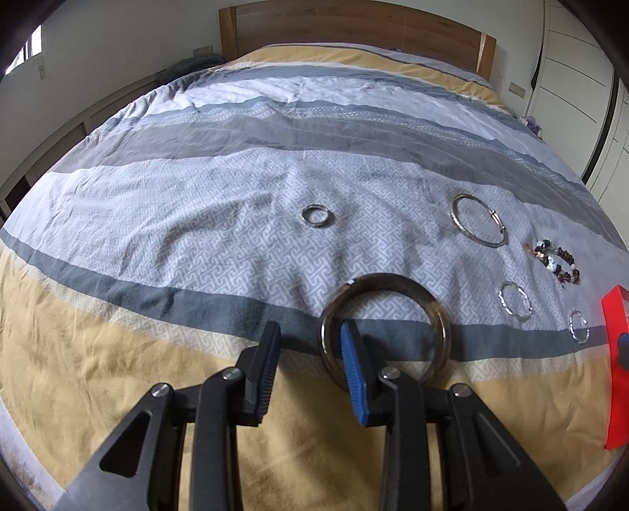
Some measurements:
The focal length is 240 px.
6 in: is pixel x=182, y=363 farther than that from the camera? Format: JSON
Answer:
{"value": false}
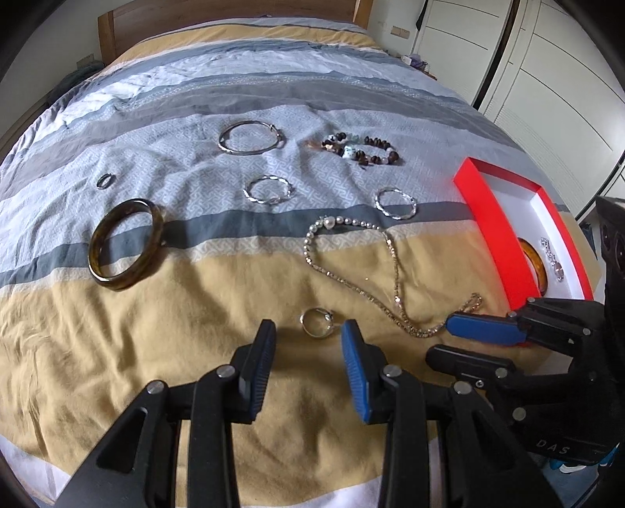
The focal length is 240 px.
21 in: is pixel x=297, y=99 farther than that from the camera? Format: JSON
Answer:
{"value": false}
